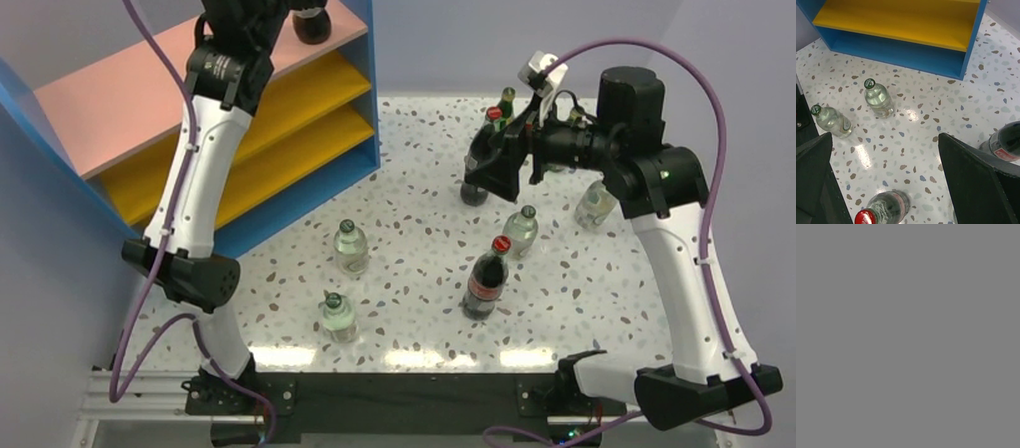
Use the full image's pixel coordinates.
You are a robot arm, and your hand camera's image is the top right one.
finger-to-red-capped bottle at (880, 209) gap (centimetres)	17
